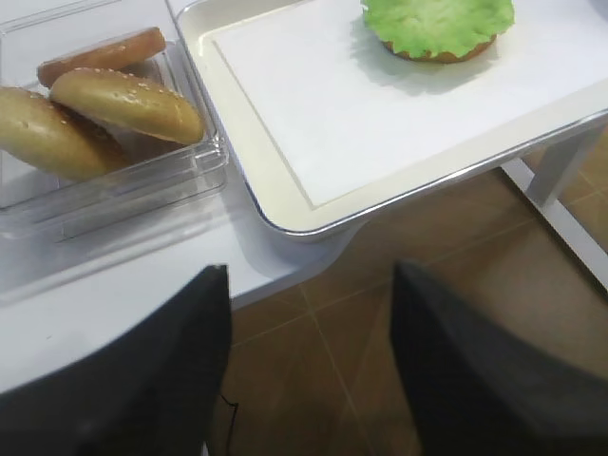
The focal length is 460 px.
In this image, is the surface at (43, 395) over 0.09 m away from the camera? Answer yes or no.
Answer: No
